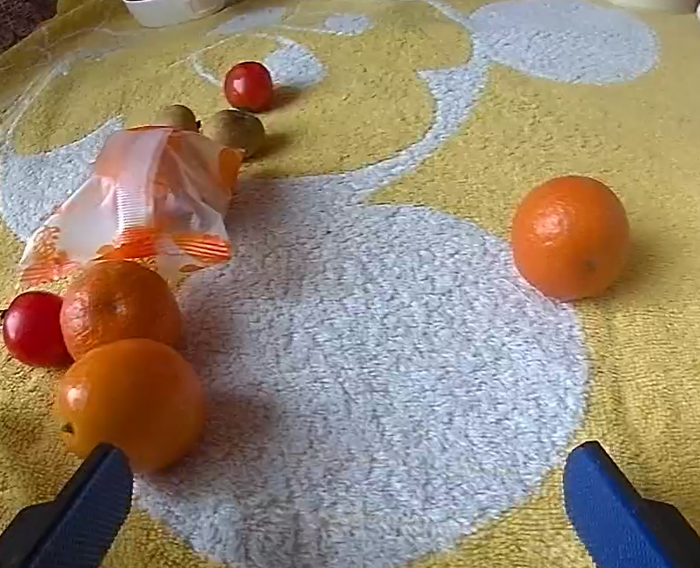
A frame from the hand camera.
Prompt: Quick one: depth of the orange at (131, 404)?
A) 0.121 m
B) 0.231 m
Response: A

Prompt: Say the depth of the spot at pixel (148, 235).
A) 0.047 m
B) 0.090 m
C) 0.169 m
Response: C

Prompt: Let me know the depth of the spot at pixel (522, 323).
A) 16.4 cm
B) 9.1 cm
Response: A

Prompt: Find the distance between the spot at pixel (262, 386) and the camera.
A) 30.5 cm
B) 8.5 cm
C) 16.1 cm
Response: C

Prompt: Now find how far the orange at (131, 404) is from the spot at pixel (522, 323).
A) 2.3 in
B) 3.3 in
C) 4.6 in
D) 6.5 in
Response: C

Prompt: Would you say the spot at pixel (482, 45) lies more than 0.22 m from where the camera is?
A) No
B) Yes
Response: B

